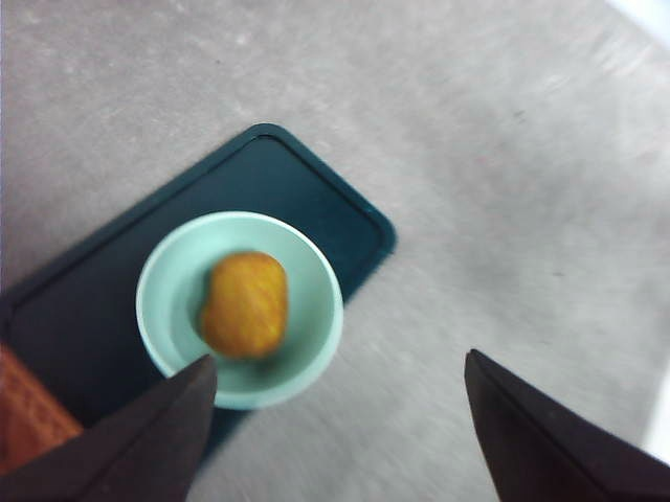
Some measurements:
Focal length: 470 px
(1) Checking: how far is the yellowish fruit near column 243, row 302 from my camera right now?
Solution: 30.2 cm
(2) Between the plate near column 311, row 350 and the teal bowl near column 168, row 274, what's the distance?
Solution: 10.4 cm
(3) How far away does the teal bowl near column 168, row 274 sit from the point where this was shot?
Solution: 30.5 cm
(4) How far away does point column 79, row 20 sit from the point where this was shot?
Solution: 42.4 cm
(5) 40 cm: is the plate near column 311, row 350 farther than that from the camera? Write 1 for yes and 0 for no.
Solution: 0
